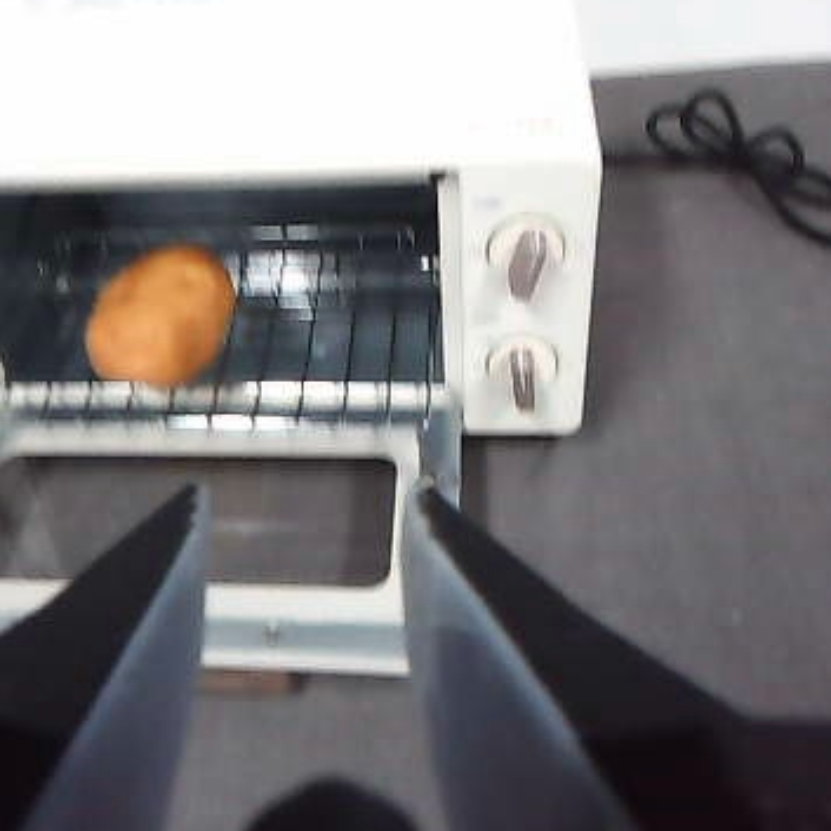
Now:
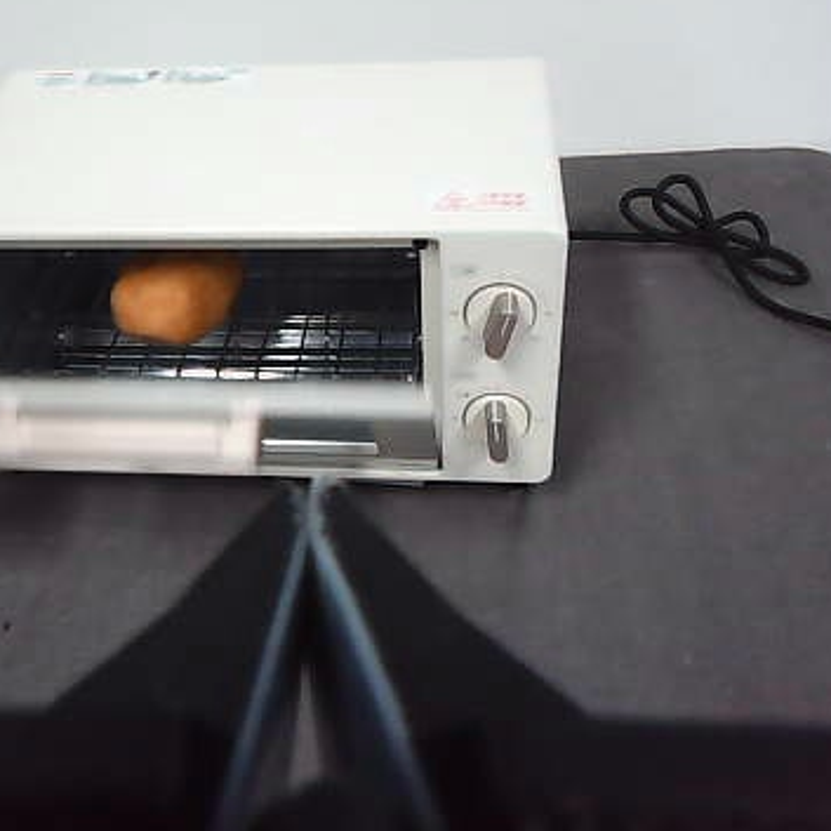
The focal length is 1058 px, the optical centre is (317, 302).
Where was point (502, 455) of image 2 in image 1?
[529, 405]
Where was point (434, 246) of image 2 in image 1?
[453, 179]
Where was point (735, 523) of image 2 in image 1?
[780, 468]
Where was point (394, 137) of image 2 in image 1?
[406, 61]
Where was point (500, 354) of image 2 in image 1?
[527, 295]
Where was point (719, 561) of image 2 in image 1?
[764, 510]
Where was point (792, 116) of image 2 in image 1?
[825, 26]
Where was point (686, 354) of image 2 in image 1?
[720, 286]
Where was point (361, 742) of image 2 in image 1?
on the gripper
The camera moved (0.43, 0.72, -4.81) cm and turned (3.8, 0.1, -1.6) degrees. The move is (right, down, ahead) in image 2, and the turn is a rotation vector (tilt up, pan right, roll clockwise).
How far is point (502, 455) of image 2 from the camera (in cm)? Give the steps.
Same point in image 1: (529, 405)
Lens distortion: small
Without the rotation = (529, 405) rotated by (-3.8, -0.1, 1.6) degrees = (525, 482)
Disparity in y = 482 - 455 = 27 px
Pixels from centre = 482 - 302 = 180 px
Depth = (focal length * move down - pixels from centre * move ahead) / disparity = (1058 * 0.72 - 180 * (-4.81)) / 27 = (761.76 - (-865.8)) / 27 = 1627.56 / 27 = 60.3 cm
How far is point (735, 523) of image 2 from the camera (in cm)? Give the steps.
Same point in image 1: (780, 468)
Lens distortion: small
Without the rotation = (780, 468) rotated by (-3.8, -0.1, 1.6) degrees = (778, 554)
Disparity in x = 778 - 735 = 43 px
Pixels from centre = 778 - 317 = 461 px
Depth = (focal length * move right - pixels from centre * move ahead) / disparity = (1058 * 0.43 - 461 * (-4.81)) / 43 = (454.94 - (-2217.41)) / 43 = 2672.35 / 43 = 62.1 cm
